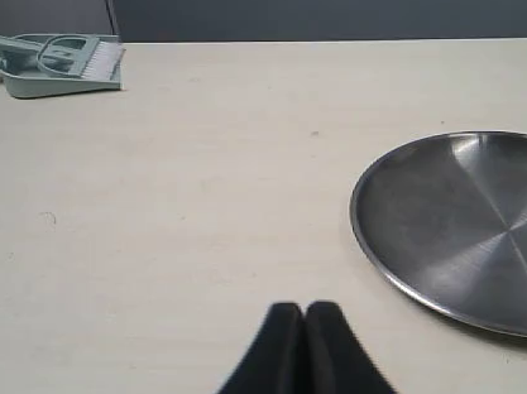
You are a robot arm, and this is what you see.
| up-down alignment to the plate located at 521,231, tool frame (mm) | 93 down |
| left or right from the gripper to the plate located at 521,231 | right |
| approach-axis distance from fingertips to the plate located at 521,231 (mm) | 254 |
